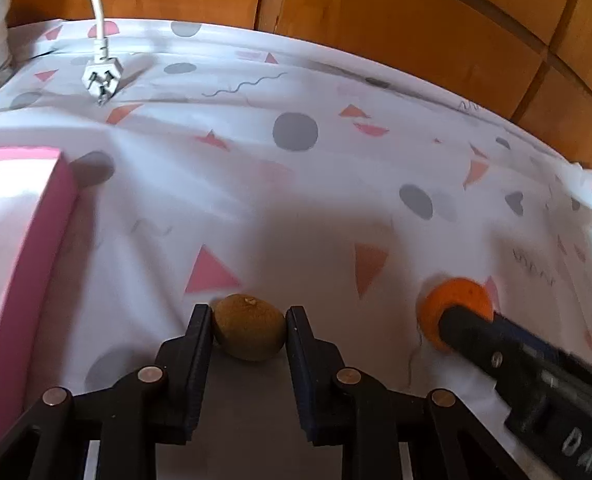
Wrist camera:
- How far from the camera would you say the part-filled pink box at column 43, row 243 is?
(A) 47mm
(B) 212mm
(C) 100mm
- C
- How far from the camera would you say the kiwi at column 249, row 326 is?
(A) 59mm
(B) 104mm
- B
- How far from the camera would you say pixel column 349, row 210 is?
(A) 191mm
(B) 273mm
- A
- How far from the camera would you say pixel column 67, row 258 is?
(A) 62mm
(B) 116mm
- B
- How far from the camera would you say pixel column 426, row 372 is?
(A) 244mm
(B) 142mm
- B
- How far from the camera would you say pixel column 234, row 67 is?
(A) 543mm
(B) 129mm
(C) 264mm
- C
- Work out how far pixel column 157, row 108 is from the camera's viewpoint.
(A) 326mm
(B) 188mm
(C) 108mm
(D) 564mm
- B
